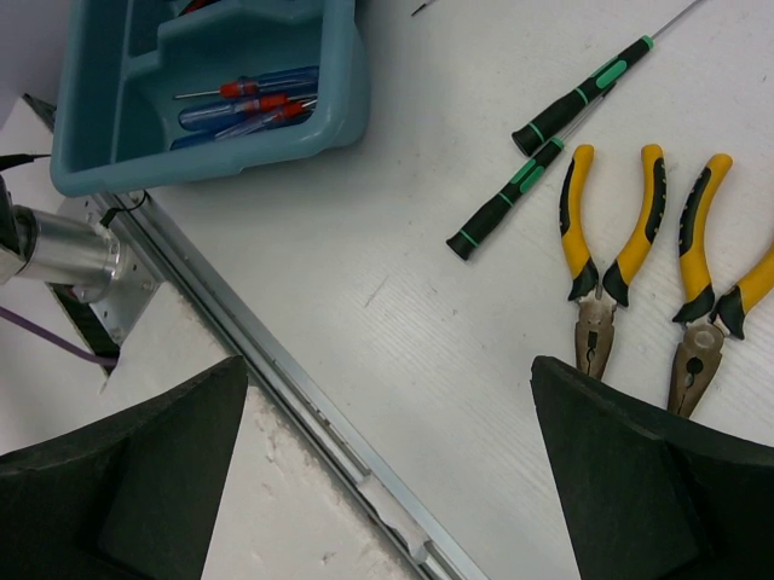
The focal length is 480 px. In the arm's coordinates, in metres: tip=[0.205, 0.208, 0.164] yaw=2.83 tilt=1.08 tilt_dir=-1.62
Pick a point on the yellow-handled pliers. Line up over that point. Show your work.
Yellow-handled pliers: pixel (578, 235)
Spot straight below the gripper: (511, 371)
Offset right in the image ~ 0.049 m
Offset up in the image ~ 0.081 m
Image right, in the arm's axes = (cos(yaw), sin(yaw)) = (cos(2.83), sin(2.83)) = (-0.952, 0.307)
Image up, in the arm's axes = (-sin(yaw), cos(yaw)) = (-0.307, -0.952)
Move = offset right * image right + offset up * image up = 0.049 * (-0.952, 0.307) + 0.081 * (-0.307, -0.952) = (-0.072, -0.062) m
Target = tip + move = (0.205, 0.208) + (-0.072, -0.062) = (0.133, 0.146) m
Distance to move = sqrt((-0.072)**2 + (-0.062)**2) = 0.095 m
Lined up already (within 0.02 m)? 0.095 >= 0.02, so no
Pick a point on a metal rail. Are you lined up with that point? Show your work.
Metal rail: pixel (301, 399)
Spot straight below the gripper: (511, 371)
Offset right in the image ~ -0.168 m
Offset up in the image ~ -0.019 m
Image right, in the arm's axes = (cos(yaw), sin(yaw)) = (cos(2.83), sin(2.83)) = (-0.952, 0.307)
Image up, in the arm's axes = (-sin(yaw), cos(yaw)) = (-0.307, -0.952)
Move = offset right * image right + offset up * image up = -0.168 * (-0.952, 0.307) + (-0.019) * (-0.307, -0.952) = (0.166, -0.033) m
Target = tip + move = (0.205, 0.208) + (0.166, -0.033) = (0.371, 0.175) m
Distance to move = sqrt(0.166**2 + (-0.033)**2) = 0.169 m
Lined up (within 0.02 m)? 0.169 >= 0.02, so no
